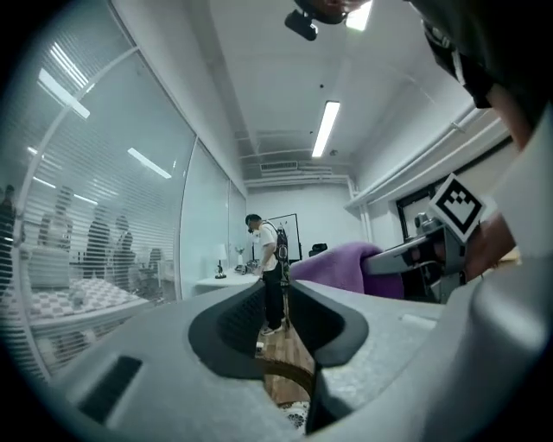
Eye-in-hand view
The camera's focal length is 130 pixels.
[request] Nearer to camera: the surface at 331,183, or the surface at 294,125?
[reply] surface at 294,125
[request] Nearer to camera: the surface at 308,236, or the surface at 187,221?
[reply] surface at 187,221
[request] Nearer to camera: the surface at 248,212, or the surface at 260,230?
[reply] surface at 260,230
